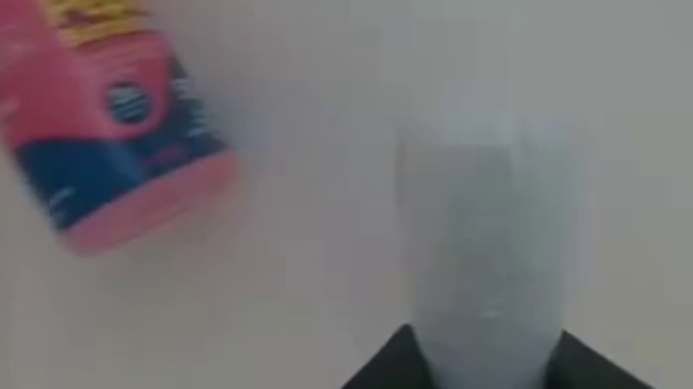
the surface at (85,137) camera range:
121 millimeters
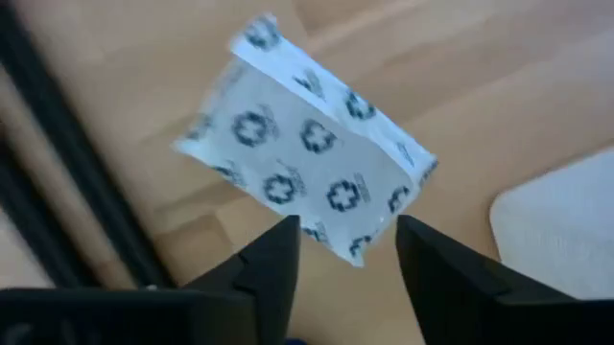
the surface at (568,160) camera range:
300 millimeters
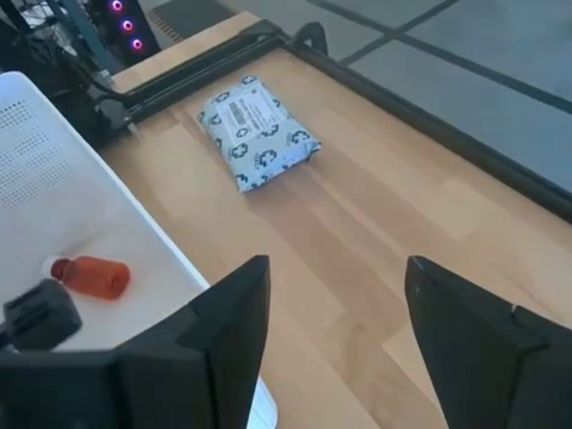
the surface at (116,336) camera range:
412 millimeters
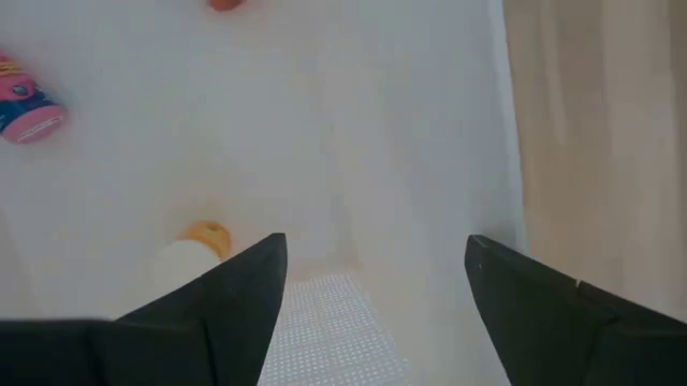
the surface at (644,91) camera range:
323 millimeters
